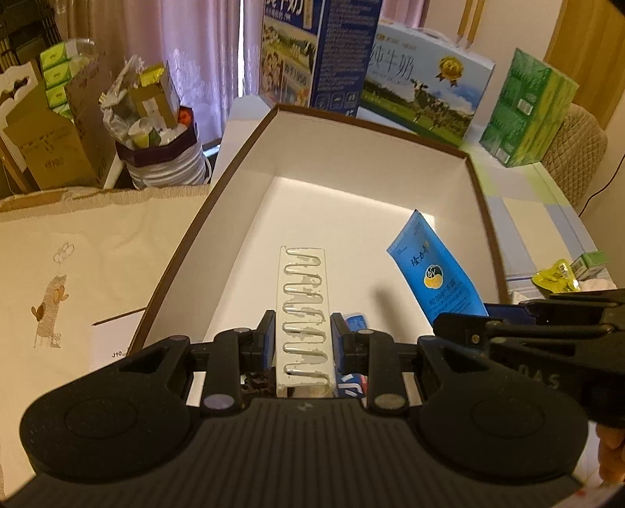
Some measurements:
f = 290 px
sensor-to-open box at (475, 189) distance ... 0.28 m
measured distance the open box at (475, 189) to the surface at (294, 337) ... 0.26 m
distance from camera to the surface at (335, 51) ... 0.33 m
